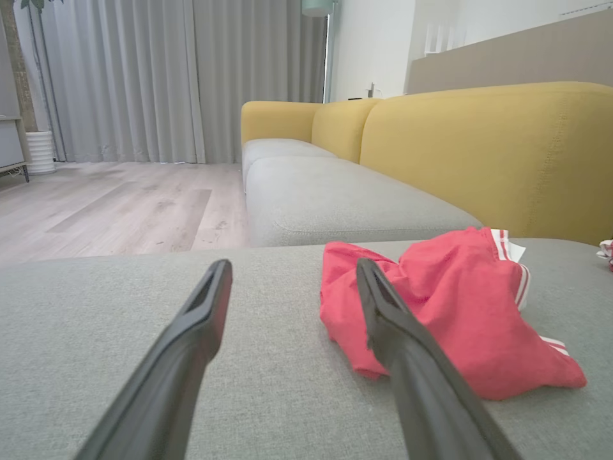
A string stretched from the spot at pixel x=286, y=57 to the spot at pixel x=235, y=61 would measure 0.54 meters.
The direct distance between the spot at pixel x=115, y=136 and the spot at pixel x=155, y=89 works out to 0.66 meters.
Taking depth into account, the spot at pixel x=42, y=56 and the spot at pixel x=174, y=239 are 2.99 meters apart.
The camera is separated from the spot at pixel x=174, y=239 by 1.42 meters.
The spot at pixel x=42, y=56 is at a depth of 2.87 meters.
